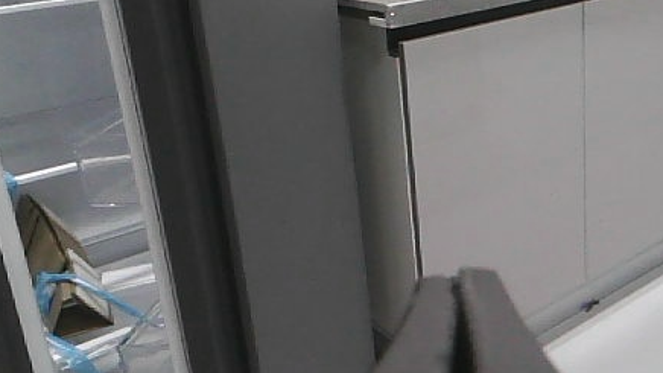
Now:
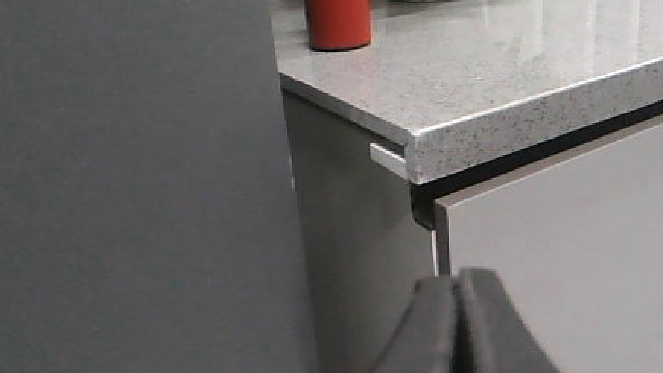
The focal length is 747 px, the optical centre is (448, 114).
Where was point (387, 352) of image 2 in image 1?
on the gripper
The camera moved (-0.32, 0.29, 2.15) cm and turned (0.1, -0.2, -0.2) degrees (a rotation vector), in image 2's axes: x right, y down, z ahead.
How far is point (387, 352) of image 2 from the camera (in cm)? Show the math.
In image 1: it moves with the camera, so can't triangulate
Depth ≈ 8.8 cm
